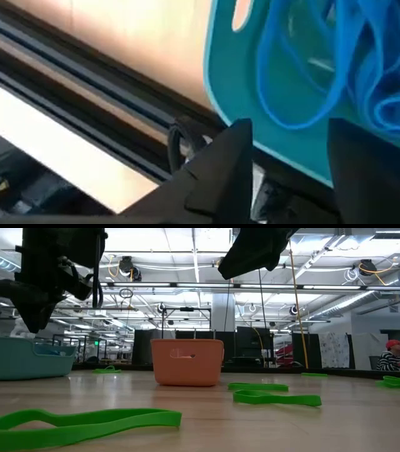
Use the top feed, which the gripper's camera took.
- How far is the smooth turquoise basket located at x=240, y=36 in front of your fingers, counting only the direction they point, in meters? A rough figure will do. Tell me briefly.
- Close to 0.05 m.
- aim check on the smooth turquoise basket located at x=240, y=36, tolerance 0.043 m
- yes
